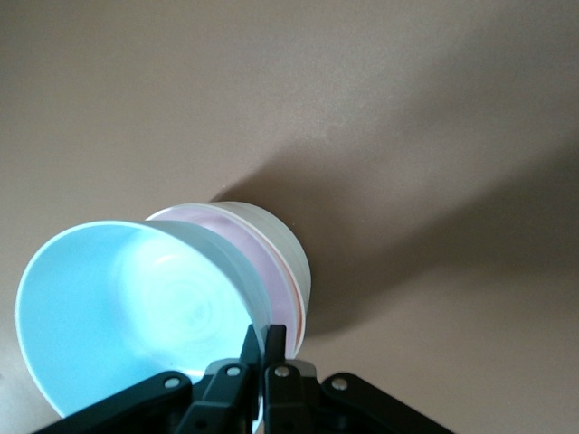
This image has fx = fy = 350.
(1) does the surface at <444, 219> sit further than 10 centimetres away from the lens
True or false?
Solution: True
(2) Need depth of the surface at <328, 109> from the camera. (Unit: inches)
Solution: Around 7.9 inches.
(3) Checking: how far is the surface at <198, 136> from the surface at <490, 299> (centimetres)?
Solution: Close to 20.8 centimetres.
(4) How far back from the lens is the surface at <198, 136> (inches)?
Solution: Approximately 9.3 inches.
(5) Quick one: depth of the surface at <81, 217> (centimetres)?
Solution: Approximately 30.7 centimetres.
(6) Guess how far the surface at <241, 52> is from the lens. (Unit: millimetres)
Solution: Its depth is about 209 millimetres.
